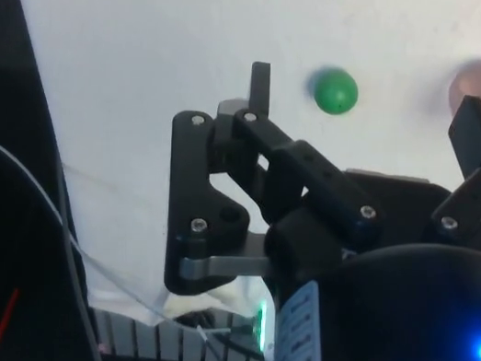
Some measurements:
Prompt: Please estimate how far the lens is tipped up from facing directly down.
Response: 46 deg

